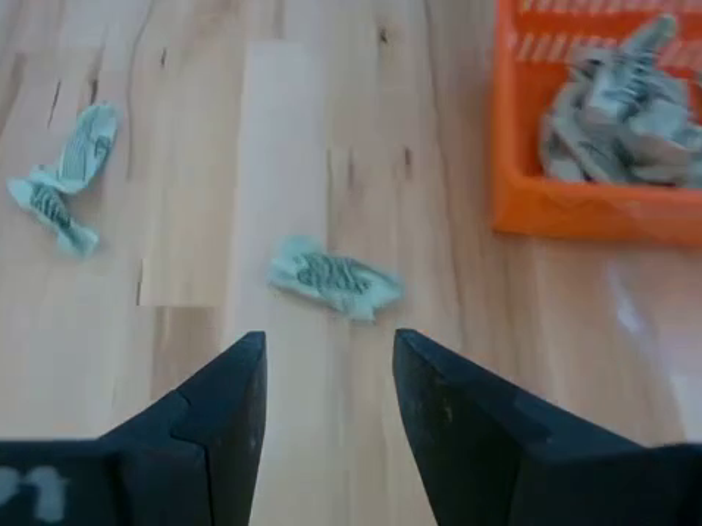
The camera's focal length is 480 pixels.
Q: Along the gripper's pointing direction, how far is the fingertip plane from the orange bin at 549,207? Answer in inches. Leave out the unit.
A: 3
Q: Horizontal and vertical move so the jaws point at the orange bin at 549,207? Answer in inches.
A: 3 to the right, 1 up
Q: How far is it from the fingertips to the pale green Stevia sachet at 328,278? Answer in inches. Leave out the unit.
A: 3
